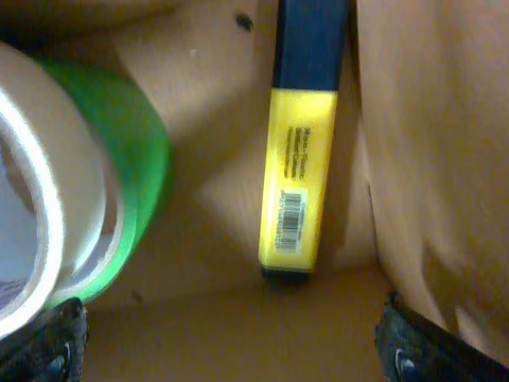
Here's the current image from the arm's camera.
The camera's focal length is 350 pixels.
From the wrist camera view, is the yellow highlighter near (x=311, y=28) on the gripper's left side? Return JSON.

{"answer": false}

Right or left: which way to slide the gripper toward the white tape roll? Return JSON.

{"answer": "left"}

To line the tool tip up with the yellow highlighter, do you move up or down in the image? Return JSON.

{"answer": "up"}

